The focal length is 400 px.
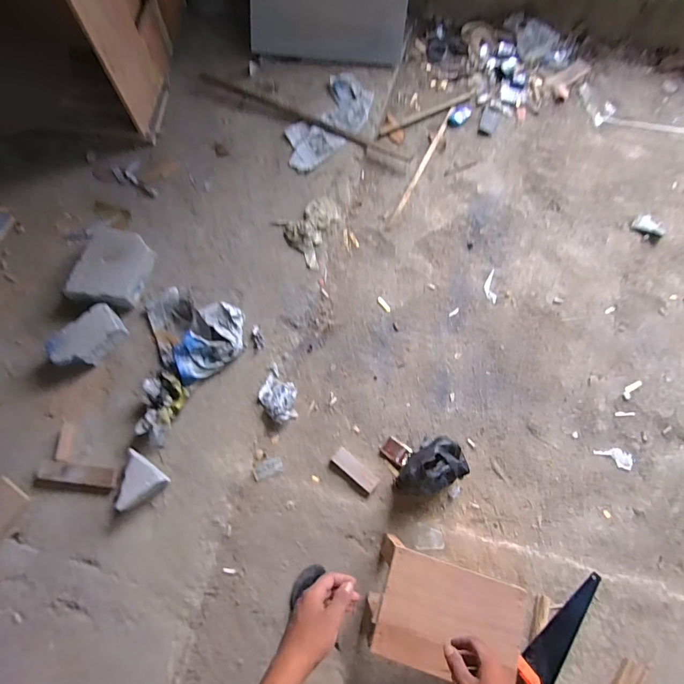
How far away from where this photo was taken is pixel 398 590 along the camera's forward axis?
3.002 ft

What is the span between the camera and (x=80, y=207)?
4.525ft

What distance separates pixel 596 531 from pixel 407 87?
68.38 inches

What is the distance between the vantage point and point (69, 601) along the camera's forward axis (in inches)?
40.40

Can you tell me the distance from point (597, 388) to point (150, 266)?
4.971ft

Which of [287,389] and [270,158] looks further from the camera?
[270,158]

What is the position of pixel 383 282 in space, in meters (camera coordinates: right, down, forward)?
(0.143, -0.207, 1.384)

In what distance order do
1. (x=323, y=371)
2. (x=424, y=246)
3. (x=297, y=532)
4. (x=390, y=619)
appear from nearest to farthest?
(x=390, y=619), (x=297, y=532), (x=323, y=371), (x=424, y=246)

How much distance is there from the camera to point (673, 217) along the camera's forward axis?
4.752 ft

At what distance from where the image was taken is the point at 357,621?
1.069 meters

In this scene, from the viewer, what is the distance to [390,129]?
155.9 cm

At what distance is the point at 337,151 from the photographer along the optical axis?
1.483 metres

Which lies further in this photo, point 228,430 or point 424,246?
point 424,246

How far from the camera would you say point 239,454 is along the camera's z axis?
1.148 metres

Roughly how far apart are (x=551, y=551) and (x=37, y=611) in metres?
1.398

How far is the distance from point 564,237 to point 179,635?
1730 millimetres

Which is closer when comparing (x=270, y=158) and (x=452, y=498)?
(x=452, y=498)

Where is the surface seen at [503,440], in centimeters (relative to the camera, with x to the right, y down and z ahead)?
(50.4, 30.9, 124.2)

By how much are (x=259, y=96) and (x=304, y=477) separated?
1438 mm

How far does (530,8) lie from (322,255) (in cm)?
136.2

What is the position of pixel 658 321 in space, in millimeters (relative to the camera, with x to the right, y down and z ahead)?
(1073, -68, 1346)

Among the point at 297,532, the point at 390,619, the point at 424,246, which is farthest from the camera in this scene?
the point at 424,246

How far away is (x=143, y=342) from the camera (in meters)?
1.230
